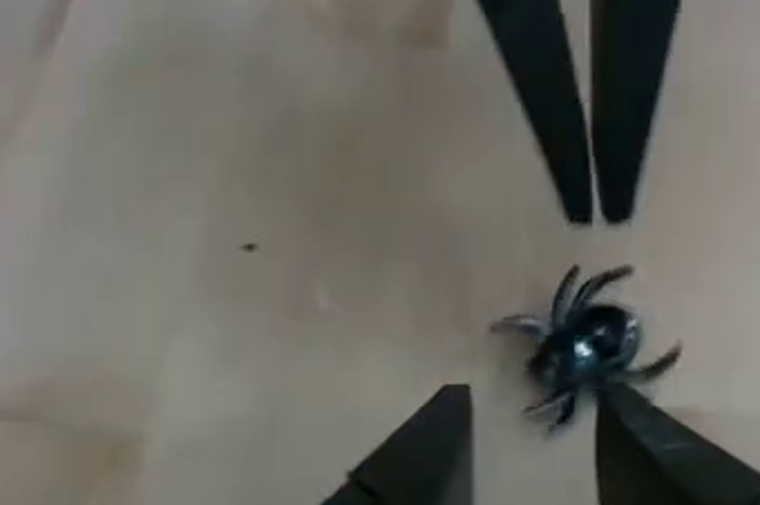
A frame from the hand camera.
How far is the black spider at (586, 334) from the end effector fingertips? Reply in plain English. 3.0 cm.
